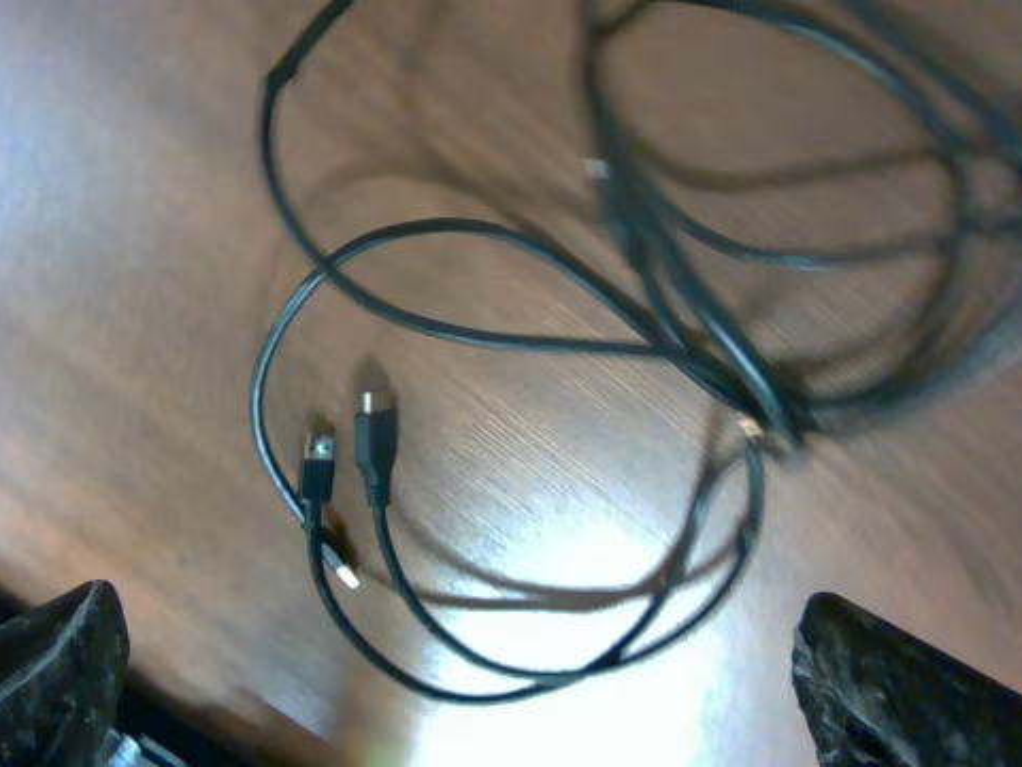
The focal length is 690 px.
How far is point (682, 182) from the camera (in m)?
0.269
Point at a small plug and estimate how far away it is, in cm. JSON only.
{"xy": [375, 418], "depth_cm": 30.8}
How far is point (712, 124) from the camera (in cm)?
26.2
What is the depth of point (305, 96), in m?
0.276
